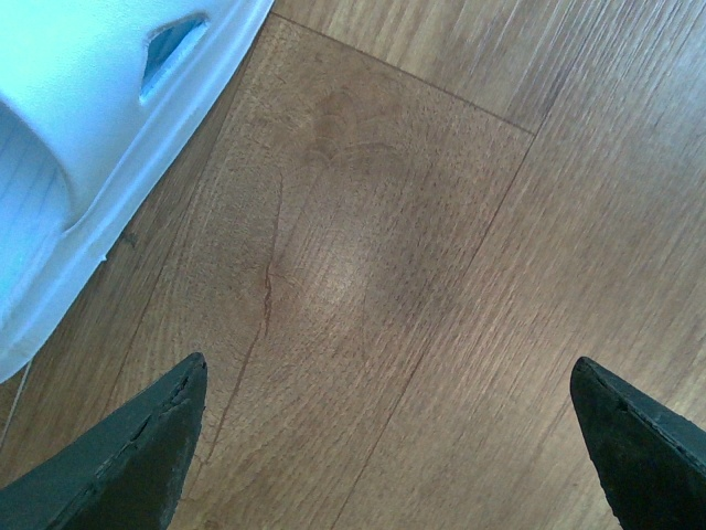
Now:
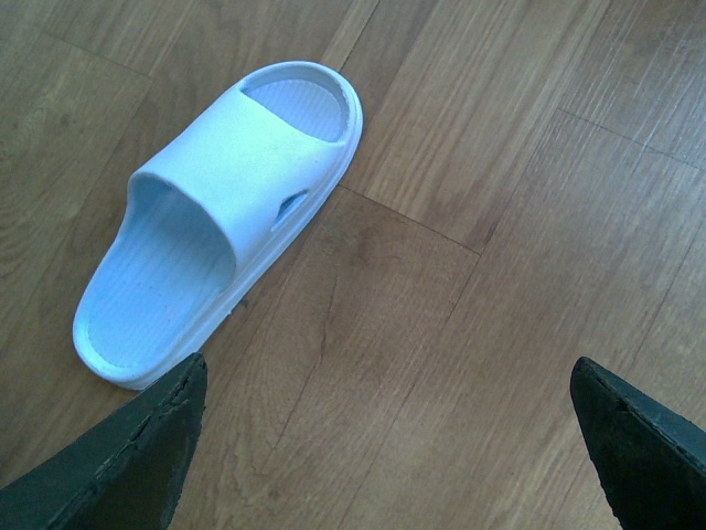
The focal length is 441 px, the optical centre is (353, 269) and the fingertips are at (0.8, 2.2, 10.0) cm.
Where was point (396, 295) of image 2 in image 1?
[387, 213]
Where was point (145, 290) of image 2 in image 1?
out of view
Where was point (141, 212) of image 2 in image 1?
out of view
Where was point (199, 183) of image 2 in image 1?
out of view
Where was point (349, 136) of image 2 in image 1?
out of view
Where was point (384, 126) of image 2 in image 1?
out of view
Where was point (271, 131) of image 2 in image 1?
out of view
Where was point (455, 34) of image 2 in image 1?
out of view
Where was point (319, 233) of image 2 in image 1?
[246, 109]
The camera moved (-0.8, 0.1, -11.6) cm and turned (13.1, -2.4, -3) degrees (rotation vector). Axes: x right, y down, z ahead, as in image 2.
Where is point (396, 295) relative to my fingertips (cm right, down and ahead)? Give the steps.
Match in image 1: (387, 213)
Lens distortion: small
With the camera's turn undone = (387, 213) rotated by (-13.1, 2.4, 3) degrees = (406, 317)
Disparity in y = 317 - 295 = 22 px
Pixels from centre = 317 - 269 = 48 px
Depth = (focal length * move down - pixels from centre * move ahead) / disparity = (441 * 0.1 - 48 * (-11.6)) / 22 = (44.1 - (-556.8)) / 22 = 600.9 / 22 = 27.3 cm
Right of the camera = (x - centre x) * depth / focal length = (396 - 353) * 27.3 / 441 = 2.7 cm
Down from the camera = (y - centre y) * depth / focal length = (295 - 269) * 27.3 / 441 = 1.6 cm
Offset = (right, down, depth) - fingertips = (2.7, 1.6, 27.3) - (0.8, 2.2, 10.0) = (1.9, -0.6, 17.3) cm
Between the fingers? no
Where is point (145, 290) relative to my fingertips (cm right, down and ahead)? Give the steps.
Match in image 1: out of view, so can't triangulate
Depth ≈ 28.2 cm
Right of the camera = (x - centre x) * depth / focal length = (145 - 353) * 28.2 / 441 = -13.3 cm
Down from the camera = (y - centre y) * depth / focal length = (290 - 269) * 28.2 / 441 = 1.3 cm
Offset = (right, down, depth) - fingertips = (-13.3, 1.3, 28.2) - (0.8, 2.2, 10.0) = (-14.1, -0.9, 18.2) cm
Between the fingers? no
